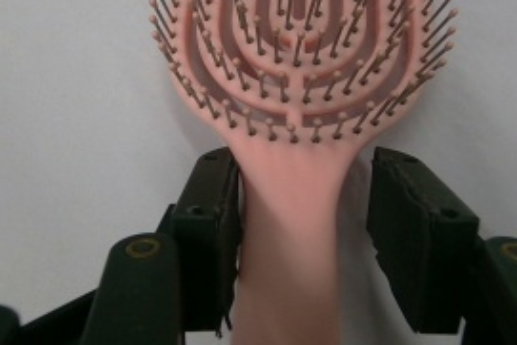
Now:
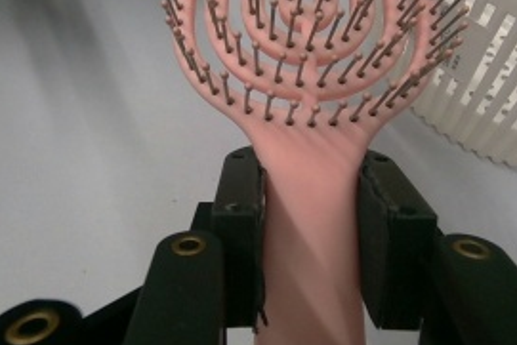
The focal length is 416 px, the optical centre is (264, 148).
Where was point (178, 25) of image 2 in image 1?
moved
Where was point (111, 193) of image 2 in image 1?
out of view
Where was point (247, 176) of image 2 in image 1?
on the gripper
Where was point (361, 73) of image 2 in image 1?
moved
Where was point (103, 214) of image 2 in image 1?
out of view
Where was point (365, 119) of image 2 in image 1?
moved
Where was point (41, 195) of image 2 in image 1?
out of view
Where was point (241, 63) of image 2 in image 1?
moved
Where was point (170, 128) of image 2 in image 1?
out of view
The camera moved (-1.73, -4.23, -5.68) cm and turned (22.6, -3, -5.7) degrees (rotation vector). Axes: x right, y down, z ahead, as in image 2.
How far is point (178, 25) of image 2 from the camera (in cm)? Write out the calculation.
In image 1: it moved, so can't triangulate
Estimated depth ~ 8.6 cm
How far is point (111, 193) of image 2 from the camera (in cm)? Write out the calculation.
In image 1: out of view, so can't triangulate
Estimated depth ~ 20.8 cm
